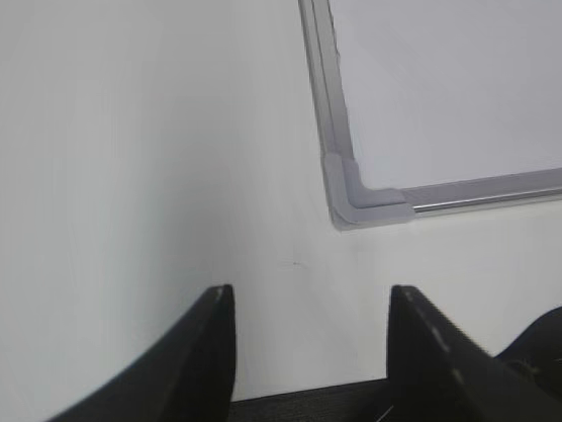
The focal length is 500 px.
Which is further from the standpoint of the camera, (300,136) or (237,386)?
(300,136)

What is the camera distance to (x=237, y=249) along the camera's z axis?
12.22 inches

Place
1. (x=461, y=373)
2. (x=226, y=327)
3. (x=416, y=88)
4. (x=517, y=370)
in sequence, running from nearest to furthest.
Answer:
(x=461, y=373) → (x=226, y=327) → (x=517, y=370) → (x=416, y=88)

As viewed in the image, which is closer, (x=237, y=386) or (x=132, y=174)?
(x=237, y=386)

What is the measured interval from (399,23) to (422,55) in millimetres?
27

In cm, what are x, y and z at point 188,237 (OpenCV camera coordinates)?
(-5.8, 1.6, 31.4)

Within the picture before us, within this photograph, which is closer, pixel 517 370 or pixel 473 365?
pixel 473 365

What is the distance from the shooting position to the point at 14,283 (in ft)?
1.029

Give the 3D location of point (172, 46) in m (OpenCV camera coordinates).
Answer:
(-0.076, -0.115, 0.345)

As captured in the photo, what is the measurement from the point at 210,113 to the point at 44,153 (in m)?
0.111

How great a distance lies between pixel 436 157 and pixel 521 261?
0.080 m

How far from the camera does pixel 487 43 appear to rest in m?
0.323

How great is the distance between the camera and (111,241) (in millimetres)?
316

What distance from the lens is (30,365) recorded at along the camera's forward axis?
30.2 cm

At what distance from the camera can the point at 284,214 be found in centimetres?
31.3

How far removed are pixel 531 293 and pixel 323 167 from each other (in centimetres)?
14.4

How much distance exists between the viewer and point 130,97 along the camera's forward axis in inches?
13.30

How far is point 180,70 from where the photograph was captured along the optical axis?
0.340m

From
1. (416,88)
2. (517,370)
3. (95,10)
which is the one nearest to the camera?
(517,370)

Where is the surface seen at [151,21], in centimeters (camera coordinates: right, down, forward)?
(-9.2, -13.4, 35.0)

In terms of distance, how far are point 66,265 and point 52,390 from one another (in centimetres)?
7.2

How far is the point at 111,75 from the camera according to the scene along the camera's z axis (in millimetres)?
342

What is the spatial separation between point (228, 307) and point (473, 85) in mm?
268
